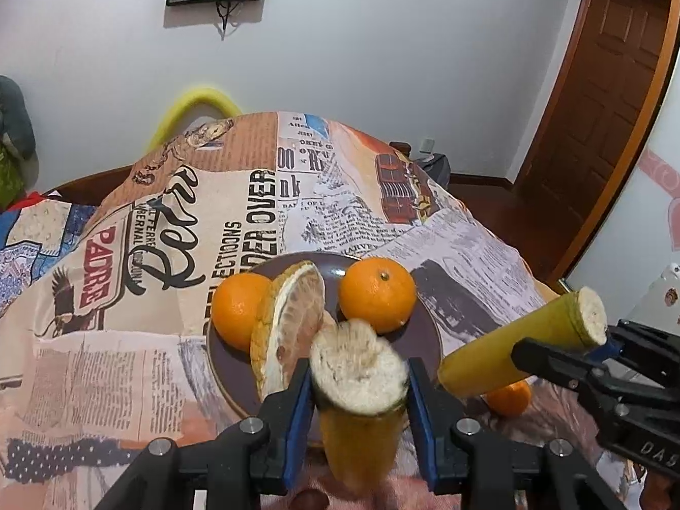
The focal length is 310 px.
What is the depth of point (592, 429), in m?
0.25
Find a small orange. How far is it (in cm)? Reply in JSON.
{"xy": [376, 289], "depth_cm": 24.8}
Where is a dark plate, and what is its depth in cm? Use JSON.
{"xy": [416, 339], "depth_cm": 27.5}
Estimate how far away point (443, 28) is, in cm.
115.7
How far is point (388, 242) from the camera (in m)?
0.39
